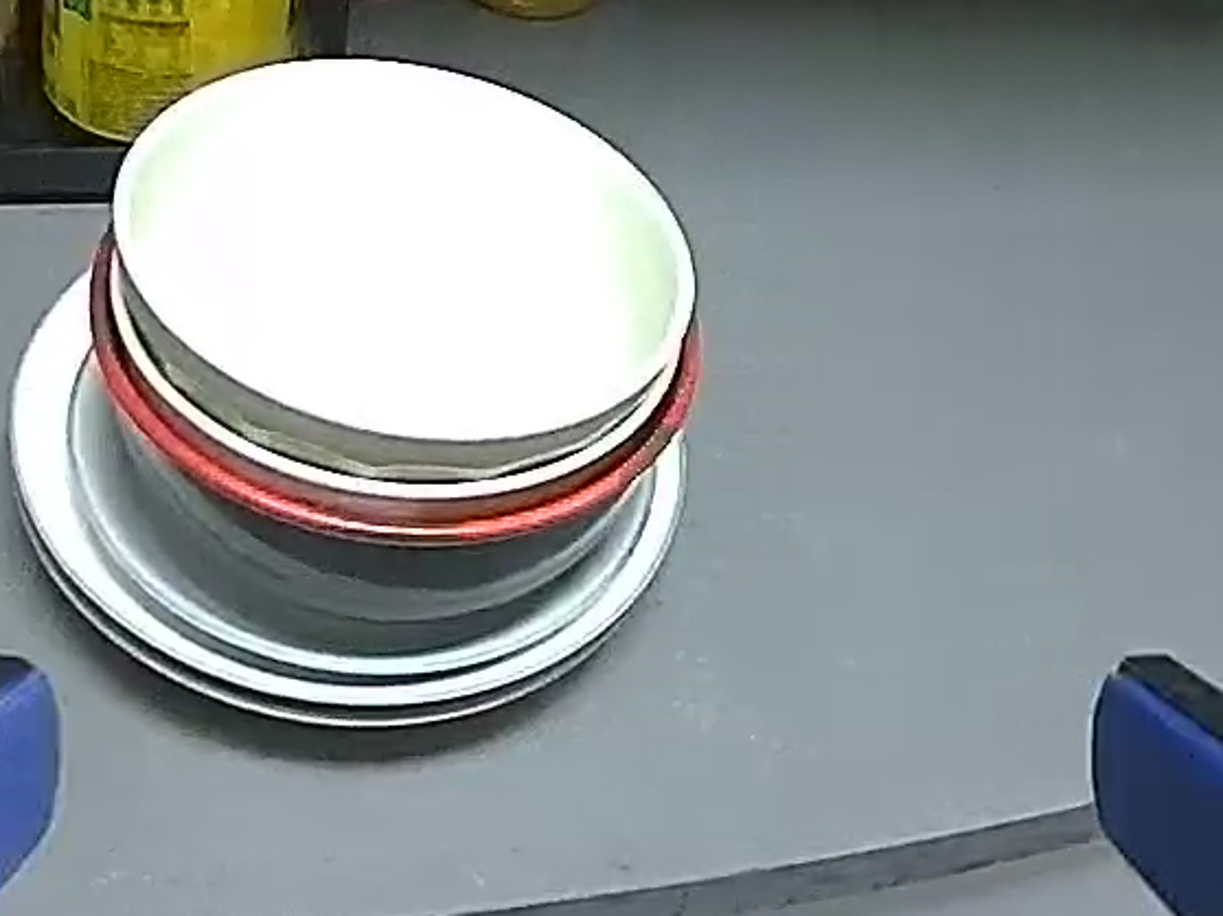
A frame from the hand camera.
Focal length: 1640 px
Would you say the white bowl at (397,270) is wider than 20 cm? No.
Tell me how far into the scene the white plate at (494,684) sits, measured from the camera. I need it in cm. 42.8 cm.
